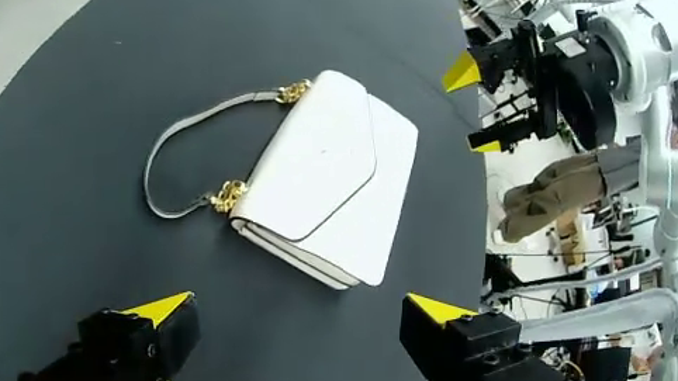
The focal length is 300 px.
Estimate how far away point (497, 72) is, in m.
0.245
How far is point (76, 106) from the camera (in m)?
0.231
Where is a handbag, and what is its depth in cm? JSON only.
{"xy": [318, 203], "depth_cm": 25.2}
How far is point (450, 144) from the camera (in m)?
0.471
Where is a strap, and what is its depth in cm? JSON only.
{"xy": [287, 94], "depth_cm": 33.3}
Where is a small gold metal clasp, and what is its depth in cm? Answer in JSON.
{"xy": [224, 200], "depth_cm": 27.0}
